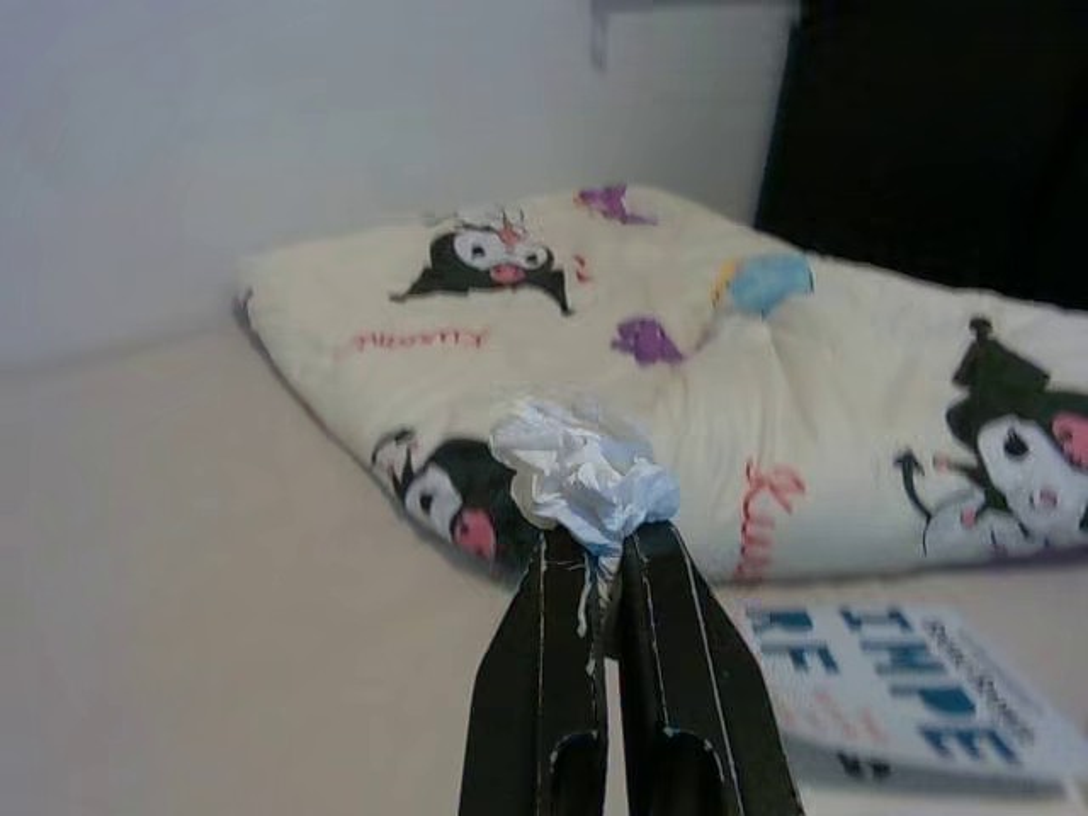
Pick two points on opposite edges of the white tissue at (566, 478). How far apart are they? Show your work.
Real size ≈ 2.1 cm
Edges: (522, 509), (637, 430)
Size in pixels = √((637 − 522)² + (509 − 430)²) = 140 px
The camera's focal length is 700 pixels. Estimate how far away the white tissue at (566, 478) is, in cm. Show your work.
Depth = focal length × real size ÷ size in pixels = 700 × 2.1 ÷ 140 = 10.5 cm
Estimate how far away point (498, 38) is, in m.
0.86
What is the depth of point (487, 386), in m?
0.60
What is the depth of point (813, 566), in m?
0.46
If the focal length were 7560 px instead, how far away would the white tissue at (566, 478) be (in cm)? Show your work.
Depth = focal length × real size ÷ size in pixels = 7560 × 2.1 ÷ 140 = 113.4 cm
